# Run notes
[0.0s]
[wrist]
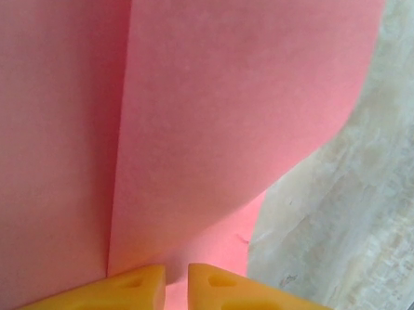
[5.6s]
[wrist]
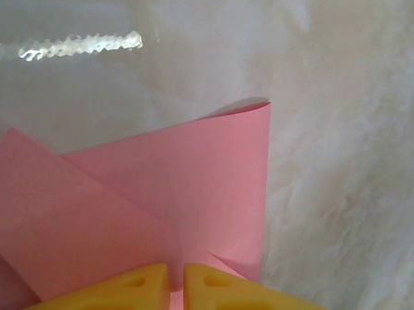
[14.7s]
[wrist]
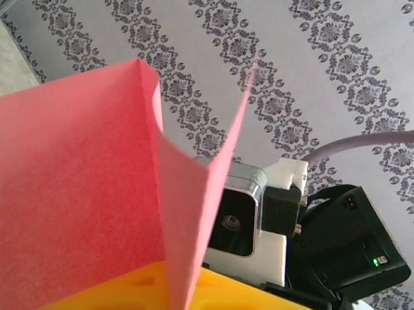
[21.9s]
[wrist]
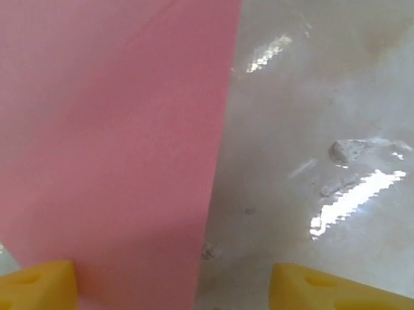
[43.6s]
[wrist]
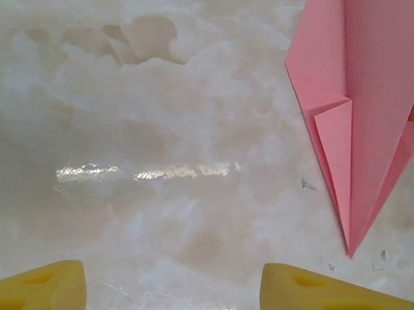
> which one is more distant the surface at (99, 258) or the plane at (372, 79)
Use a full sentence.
Ranking the surface at (99, 258) and the plane at (372, 79) by depth, the farther comes out as the plane at (372, 79).
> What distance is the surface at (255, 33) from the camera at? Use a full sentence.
The depth of the surface at (255, 33) is 21.9cm.
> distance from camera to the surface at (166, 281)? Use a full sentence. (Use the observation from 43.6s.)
The surface at (166, 281) has a depth from the camera of 18.8cm.
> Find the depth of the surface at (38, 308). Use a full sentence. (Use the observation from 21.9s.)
Looking through the camera, the surface at (38, 308) is about 6.7cm away.
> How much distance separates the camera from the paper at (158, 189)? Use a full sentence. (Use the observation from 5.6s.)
From where the picture was taken, the paper at (158, 189) is about 8.1cm away.
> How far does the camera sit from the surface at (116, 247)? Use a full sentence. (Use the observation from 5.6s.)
Seen from the camera, the surface at (116, 247) lies at a depth of 7.7cm.
